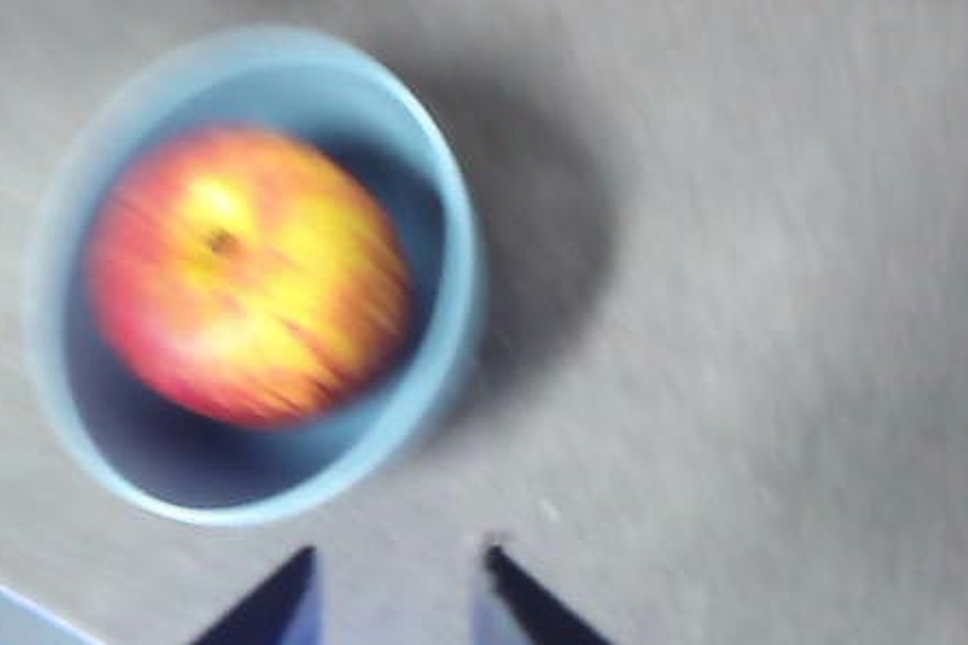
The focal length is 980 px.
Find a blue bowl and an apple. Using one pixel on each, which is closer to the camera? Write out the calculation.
Blue bowl: pixel (191, 468), depth ≈ 25.7 cm
Apple: pixel (248, 274), depth ≈ 22.8 cm
Depths: 22.8 < 25.7
Answer: apple
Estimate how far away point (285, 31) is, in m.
0.316
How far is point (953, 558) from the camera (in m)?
0.218
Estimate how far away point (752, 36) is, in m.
0.256
